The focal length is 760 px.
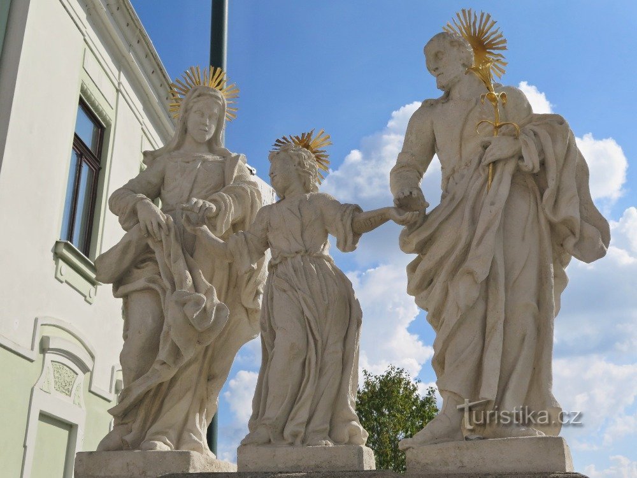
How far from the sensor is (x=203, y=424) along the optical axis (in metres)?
5.47

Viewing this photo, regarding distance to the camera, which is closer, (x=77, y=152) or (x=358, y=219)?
(x=358, y=219)

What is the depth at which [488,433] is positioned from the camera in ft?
13.6

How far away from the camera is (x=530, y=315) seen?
439cm

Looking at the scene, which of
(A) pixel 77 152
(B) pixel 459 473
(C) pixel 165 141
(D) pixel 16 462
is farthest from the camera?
(C) pixel 165 141

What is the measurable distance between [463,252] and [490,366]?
2.32 ft

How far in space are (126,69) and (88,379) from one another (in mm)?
5416

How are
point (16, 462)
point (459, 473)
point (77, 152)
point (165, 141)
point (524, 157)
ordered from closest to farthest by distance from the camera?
point (459, 473) → point (524, 157) → point (16, 462) → point (77, 152) → point (165, 141)

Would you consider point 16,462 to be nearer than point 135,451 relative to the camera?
No

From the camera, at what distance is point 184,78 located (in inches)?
250

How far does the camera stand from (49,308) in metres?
9.07

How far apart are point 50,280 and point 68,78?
112 inches

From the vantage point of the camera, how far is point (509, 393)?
13.8ft

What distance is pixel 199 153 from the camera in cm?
615

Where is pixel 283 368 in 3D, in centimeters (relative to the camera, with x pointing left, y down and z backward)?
(22, 79, -466)

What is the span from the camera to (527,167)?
4641 mm

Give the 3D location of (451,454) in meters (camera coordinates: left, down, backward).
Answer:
(-0.70, 1.14, -4.02)

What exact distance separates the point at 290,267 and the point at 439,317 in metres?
1.02

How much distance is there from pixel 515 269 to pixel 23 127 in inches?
250

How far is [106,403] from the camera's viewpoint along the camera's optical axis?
1069 cm

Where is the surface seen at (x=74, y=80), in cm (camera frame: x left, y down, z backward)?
(333, -216, -1038)

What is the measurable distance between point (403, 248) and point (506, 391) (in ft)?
3.60
